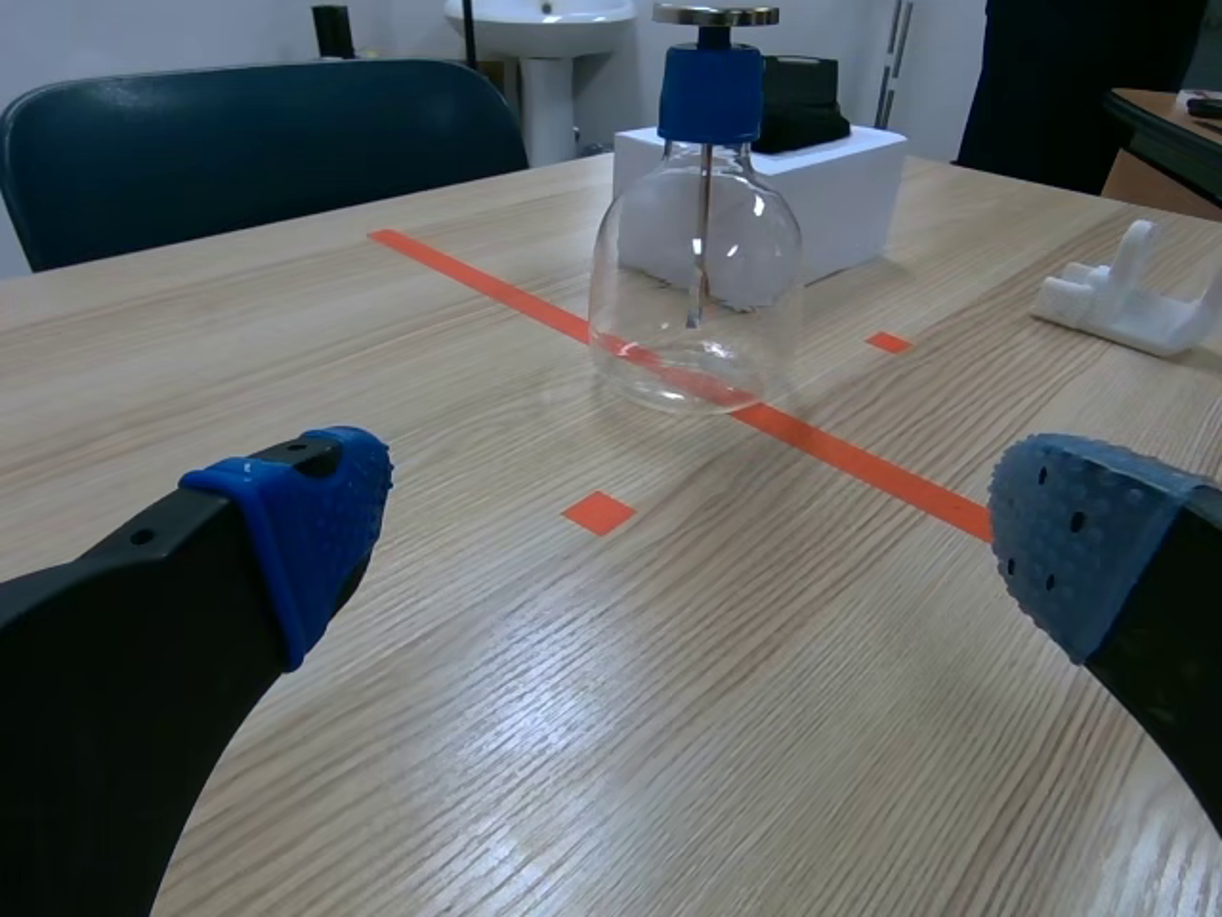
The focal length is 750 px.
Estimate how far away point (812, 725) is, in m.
0.20
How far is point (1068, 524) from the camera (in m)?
0.09
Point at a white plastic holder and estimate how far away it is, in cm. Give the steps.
Position in the image: (1096, 300)
Endpoints: (1117, 341), (1154, 224)
Apparent size = √((1154 - 1117)² + (341 - 224)²) = 123 px
Actual size ≈ 6.2 cm
Depth = focal length · actual size / apparent size = 750 · 6.2 / 123 = 37.8 cm
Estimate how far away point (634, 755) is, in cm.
19.4
